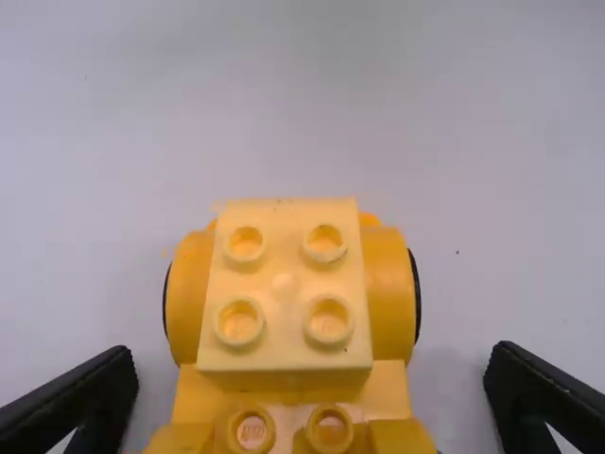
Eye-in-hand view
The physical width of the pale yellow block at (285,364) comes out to 3.2 centimeters.
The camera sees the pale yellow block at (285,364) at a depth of 6.7 centimeters.
